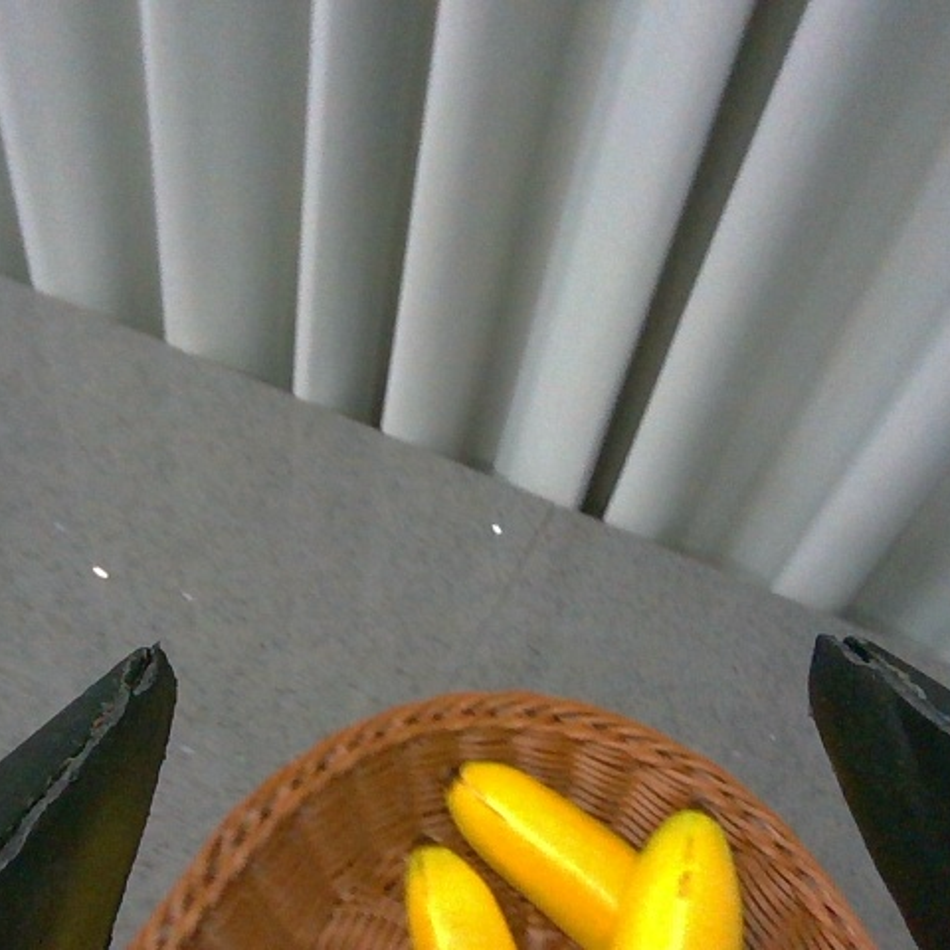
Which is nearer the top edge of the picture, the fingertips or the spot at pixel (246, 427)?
the spot at pixel (246, 427)
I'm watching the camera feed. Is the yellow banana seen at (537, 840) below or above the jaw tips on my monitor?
below
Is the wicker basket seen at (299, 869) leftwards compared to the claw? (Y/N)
Y
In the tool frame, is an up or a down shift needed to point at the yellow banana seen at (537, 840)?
down
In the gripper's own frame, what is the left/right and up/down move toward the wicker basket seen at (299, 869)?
left by 4.9 cm, then down by 20.9 cm
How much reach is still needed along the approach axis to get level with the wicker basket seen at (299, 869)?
about 11.0 cm
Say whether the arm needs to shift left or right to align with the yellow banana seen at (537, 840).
right
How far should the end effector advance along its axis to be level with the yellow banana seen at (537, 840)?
about 11.8 cm
